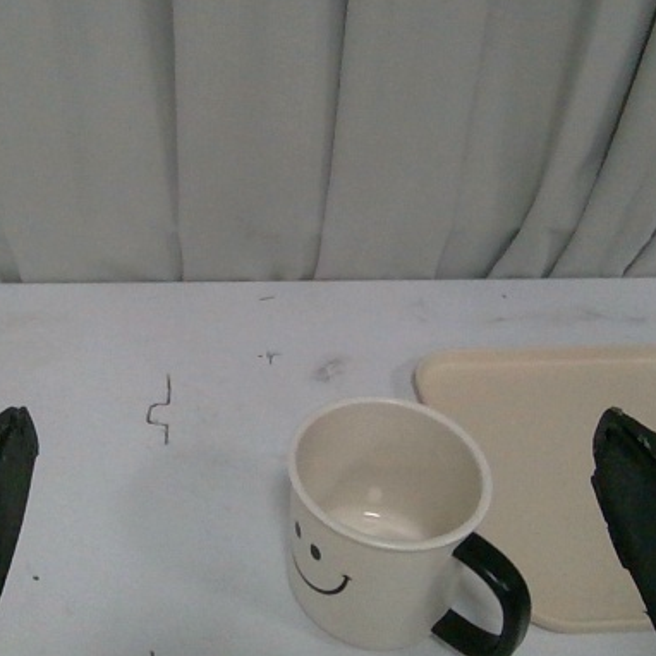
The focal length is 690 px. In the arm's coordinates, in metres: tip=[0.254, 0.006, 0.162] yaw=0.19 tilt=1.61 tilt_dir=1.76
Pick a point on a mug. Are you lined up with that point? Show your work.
Mug: pixel (388, 478)
Going straight down, the gripper lands: below the image
Offset right in the image ≈ 0.084 m
Offset up in the image ≈ 0.212 m
Image right, in the arm's axes = (cos(yaw), sin(yaw)) = (cos(0.19), sin(0.19)) = (0.982, 0.189)
Image up, in the arm's axes = (-sin(yaw), cos(yaw)) = (-0.189, 0.982)
Move = offset right · image right + offset up · image up = 0.084 · (0.982, 0.189) + 0.212 · (-0.189, 0.982) = (0.042, 0.224) m
New position = tip + move = (0.254, 0.006) + (0.042, 0.224) = (0.296, 0.230) m
Length of the move = √(0.042² + 0.224²) = 0.228 m
Lined up (within 0.02 m)? 0.228 ≥ 0.02, so no
